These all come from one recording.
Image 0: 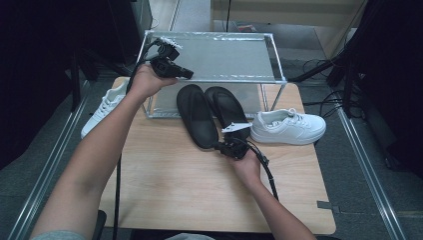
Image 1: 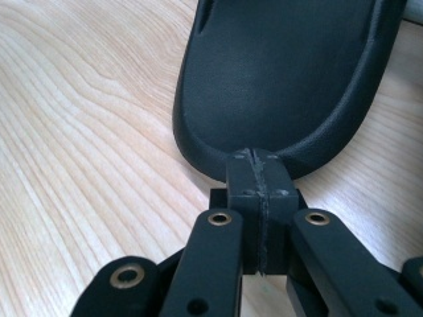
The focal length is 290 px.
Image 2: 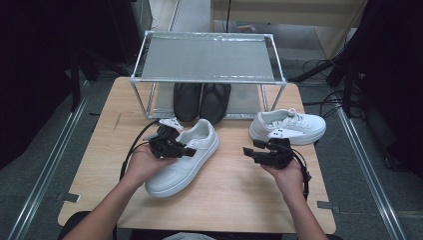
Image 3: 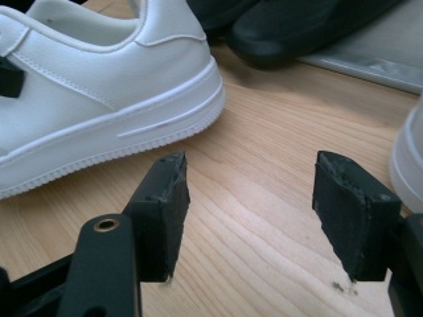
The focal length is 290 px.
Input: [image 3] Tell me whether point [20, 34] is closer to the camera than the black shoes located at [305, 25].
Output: Yes.
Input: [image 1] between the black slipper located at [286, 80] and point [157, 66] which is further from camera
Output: Point [157, 66].
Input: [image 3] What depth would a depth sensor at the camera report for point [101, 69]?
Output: 7.1 inches.
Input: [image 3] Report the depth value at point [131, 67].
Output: 7.3 inches.
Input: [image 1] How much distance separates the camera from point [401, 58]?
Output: 5.5 inches.
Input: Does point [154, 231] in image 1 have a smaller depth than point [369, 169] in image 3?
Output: Yes.
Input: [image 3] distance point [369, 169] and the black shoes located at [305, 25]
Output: 5.3 inches.
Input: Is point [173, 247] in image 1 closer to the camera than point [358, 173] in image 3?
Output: No.
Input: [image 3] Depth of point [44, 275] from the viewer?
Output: 2.6 inches.
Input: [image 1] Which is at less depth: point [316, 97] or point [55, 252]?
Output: Point [316, 97].
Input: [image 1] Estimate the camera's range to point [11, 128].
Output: 7.6 inches.
